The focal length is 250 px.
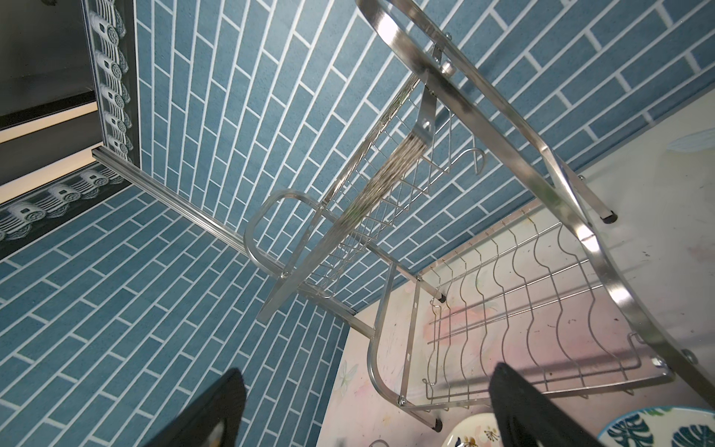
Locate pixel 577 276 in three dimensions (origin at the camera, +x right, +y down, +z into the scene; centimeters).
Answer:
(30.3, 5.6, 35.7)

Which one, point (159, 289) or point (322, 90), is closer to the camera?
point (322, 90)

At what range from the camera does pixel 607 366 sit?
0.28 meters

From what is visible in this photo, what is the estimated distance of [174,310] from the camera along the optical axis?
0.68 m

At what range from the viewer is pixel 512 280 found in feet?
1.45

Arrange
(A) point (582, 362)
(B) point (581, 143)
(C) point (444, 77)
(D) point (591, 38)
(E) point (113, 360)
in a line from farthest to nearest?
(E) point (113, 360) > (B) point (581, 143) > (D) point (591, 38) > (A) point (582, 362) > (C) point (444, 77)

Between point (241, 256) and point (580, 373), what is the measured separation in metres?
0.89

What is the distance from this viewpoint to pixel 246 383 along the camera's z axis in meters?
0.69

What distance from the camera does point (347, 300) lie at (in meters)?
0.96

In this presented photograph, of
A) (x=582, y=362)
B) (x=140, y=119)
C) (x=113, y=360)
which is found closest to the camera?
(x=582, y=362)

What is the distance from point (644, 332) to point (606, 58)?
0.41 m

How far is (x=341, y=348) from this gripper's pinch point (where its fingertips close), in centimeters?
89.1

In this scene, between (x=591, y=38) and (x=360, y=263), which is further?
(x=360, y=263)

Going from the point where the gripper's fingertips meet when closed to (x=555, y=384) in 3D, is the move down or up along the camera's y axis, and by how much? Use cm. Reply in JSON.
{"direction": "down", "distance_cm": 12.1}

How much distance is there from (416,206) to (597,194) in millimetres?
330

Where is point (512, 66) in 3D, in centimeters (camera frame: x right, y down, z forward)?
(24.3, -25.7, 41.1)

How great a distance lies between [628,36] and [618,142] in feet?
0.51

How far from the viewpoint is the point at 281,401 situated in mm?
719

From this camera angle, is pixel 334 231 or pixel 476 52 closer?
pixel 334 231

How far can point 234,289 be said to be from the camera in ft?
2.62

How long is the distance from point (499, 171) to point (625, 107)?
0.20 m

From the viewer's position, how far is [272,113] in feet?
1.85

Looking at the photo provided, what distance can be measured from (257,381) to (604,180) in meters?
0.89

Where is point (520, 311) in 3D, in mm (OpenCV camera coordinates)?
(247, 113, 396)

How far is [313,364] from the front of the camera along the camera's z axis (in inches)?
32.55

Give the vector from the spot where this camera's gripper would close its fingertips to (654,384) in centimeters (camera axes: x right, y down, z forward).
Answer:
(28.1, 8.4, 14.5)

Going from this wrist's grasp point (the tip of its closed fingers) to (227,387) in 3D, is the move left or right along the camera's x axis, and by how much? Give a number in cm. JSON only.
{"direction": "left", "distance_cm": 4.6}
